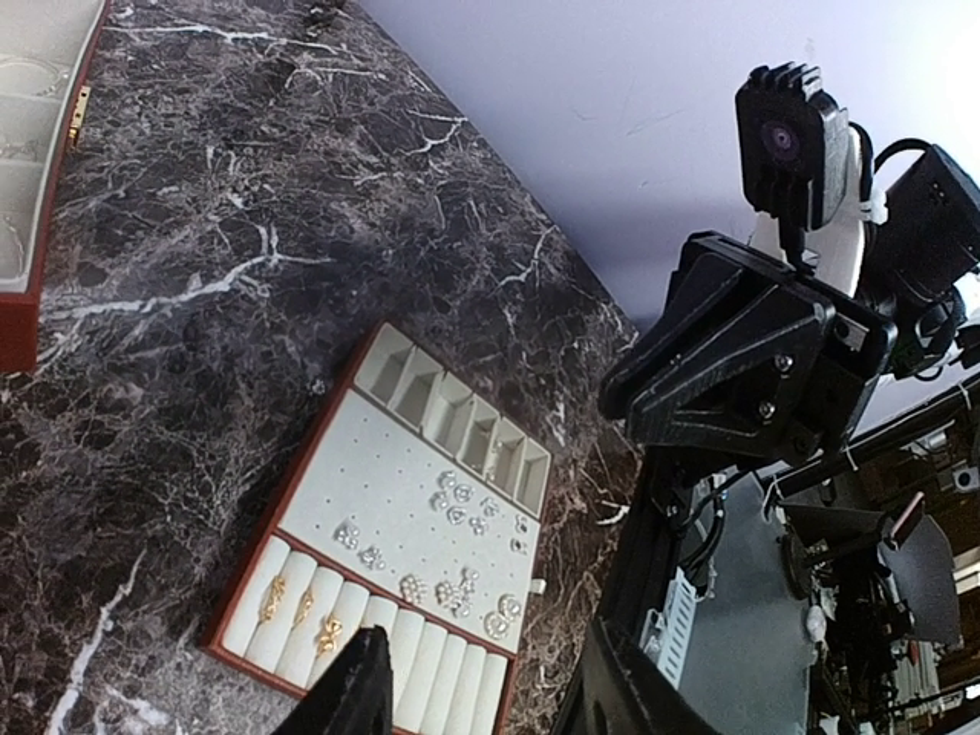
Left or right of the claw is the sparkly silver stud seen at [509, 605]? Confirmed: right.
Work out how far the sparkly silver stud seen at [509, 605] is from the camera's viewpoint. The sparkly silver stud seen at [509, 605] sits about 27.0 centimetres away.
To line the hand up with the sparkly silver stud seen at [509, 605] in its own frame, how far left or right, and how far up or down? The sideways and vertical offset from the gripper's axis to the sparkly silver stud seen at [509, 605] is 1.4 centimetres to the right and 14.1 centimetres down.
